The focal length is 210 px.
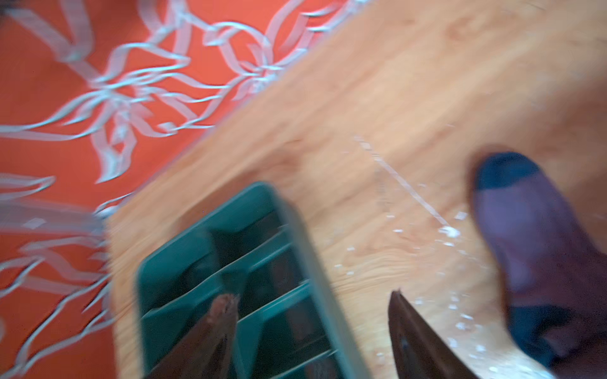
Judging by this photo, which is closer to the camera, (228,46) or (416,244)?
(416,244)

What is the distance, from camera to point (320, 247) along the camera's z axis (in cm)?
29.7

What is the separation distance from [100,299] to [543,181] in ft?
2.49

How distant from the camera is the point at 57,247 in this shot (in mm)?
432

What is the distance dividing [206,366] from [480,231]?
28.2cm

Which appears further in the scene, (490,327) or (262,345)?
(262,345)

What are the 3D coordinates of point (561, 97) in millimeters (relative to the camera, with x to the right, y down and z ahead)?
(291, -91, 244)

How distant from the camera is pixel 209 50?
0.35 meters

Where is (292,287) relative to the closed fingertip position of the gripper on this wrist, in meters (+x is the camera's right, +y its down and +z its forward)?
(-0.022, 0.085, 0.200)

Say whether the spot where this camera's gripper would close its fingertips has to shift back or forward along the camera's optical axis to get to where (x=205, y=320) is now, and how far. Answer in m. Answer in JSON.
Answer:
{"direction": "back", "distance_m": 0.019}

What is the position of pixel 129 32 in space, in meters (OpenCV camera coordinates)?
(-0.245, -0.192, 0.290)

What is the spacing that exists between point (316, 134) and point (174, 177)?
313mm

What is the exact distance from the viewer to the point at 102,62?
30.1 cm

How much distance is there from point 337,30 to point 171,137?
38.0 cm

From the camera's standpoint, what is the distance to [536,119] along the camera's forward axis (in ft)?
0.81

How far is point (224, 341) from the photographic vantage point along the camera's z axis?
0.287 ft

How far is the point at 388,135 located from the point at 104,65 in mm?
417

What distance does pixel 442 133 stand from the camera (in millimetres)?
279

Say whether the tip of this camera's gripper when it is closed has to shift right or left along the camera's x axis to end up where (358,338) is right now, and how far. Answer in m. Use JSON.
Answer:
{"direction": "right", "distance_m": 0.060}

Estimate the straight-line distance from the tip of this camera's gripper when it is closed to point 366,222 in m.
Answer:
0.21

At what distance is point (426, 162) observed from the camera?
277mm

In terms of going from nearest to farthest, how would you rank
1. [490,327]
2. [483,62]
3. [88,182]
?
[490,327] < [483,62] < [88,182]

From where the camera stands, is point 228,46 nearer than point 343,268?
No

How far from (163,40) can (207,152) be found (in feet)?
0.58

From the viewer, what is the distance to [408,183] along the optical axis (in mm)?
278

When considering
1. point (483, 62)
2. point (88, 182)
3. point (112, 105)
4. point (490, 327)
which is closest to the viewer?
point (490, 327)

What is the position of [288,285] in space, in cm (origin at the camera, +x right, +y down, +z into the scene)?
(-2.8, 13.5, 29.7)
